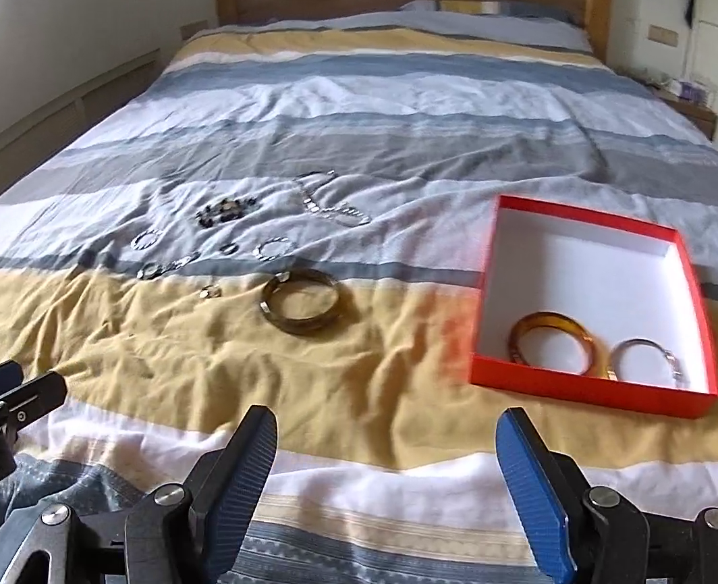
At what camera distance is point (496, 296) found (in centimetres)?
35.6

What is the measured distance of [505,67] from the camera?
1019 mm

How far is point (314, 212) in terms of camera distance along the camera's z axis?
47.8cm

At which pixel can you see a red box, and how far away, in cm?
[594,386], 25.3 cm

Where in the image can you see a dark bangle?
(301, 303)

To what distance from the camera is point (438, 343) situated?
1.062 feet

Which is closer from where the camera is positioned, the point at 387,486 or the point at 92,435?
the point at 387,486

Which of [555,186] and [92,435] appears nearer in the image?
[92,435]

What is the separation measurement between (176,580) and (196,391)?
0.847ft

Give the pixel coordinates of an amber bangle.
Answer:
[558, 349]

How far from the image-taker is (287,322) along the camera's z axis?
1.119 ft

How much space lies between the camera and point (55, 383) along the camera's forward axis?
172 millimetres

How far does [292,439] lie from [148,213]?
410 mm

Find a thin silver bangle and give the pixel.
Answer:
[644, 362]

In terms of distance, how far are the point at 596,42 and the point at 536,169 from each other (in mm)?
1543

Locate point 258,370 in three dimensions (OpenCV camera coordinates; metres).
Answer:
(-0.075, 0.058, 0.302)

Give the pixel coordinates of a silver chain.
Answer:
(337, 213)

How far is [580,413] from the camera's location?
0.260 metres

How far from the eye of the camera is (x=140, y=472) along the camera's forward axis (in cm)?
23.3

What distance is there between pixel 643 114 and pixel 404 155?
628 millimetres

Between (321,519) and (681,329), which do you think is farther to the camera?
(681,329)

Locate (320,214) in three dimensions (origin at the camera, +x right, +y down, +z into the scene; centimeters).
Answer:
(-4.5, -8.9, 47.3)
